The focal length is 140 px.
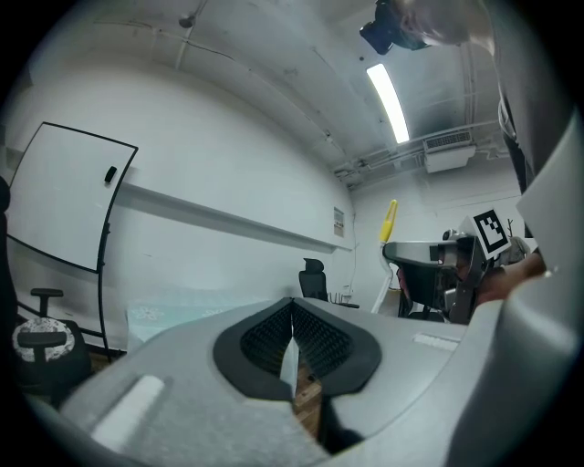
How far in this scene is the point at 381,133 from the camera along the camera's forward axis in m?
2.109

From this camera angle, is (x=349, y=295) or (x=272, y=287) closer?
(x=272, y=287)

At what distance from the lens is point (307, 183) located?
7.870ft

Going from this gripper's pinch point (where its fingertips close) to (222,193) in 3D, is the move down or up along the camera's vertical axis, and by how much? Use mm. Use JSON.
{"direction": "up", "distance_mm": 447}

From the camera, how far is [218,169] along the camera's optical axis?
1.318 m

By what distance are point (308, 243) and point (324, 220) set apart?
561 mm

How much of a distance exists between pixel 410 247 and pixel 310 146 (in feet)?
9.704

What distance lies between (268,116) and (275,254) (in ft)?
7.550

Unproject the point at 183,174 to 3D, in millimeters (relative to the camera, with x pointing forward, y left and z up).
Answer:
(1060, 1057, 542)

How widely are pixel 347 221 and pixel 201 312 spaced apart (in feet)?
10.934

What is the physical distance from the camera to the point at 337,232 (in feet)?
9.466

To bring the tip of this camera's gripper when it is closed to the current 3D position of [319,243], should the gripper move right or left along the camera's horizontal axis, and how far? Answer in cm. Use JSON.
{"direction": "right", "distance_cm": 49.9}

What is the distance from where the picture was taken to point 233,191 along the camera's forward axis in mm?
1420

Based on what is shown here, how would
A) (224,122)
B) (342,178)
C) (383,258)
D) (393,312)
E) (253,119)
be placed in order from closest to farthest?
(383,258) → (224,122) → (253,119) → (393,312) → (342,178)

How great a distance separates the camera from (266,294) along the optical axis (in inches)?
67.37

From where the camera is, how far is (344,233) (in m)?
3.124

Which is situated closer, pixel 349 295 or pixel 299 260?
pixel 299 260

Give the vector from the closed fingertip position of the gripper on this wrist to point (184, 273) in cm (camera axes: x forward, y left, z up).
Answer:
(100.3, 108.1, -36.2)

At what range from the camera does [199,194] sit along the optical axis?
45.82 inches

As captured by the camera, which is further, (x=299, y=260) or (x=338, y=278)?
(x=338, y=278)

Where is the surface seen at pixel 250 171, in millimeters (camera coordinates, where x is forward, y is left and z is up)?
(1602, 546, 754)

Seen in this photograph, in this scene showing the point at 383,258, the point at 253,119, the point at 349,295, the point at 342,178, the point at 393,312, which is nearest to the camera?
the point at 383,258

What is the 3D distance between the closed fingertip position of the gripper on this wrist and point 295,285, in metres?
2.128

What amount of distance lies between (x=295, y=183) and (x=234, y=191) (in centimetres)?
103.8

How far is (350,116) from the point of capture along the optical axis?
1.916 meters

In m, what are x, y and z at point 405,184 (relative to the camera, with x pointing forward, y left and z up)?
(2.762, -2.755, 1.147)

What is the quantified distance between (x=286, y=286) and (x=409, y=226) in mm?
2916
